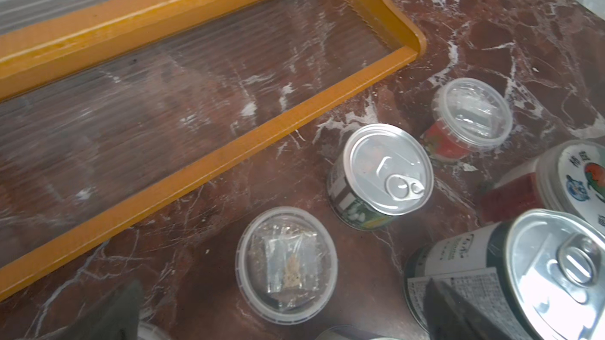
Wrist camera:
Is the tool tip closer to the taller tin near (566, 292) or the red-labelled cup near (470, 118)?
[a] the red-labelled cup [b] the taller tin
b
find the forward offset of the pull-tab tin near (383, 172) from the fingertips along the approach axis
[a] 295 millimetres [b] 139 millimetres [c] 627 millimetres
b
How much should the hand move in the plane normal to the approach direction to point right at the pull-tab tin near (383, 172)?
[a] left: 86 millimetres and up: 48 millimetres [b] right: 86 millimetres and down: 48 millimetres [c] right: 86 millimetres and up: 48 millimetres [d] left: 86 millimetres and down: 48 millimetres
b
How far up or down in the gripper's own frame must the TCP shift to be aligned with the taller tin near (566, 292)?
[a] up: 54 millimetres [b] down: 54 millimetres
b
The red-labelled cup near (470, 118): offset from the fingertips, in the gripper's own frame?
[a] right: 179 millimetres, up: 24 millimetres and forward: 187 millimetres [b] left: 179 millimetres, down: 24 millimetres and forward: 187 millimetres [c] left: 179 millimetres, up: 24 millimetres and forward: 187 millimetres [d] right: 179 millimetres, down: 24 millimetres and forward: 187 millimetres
d
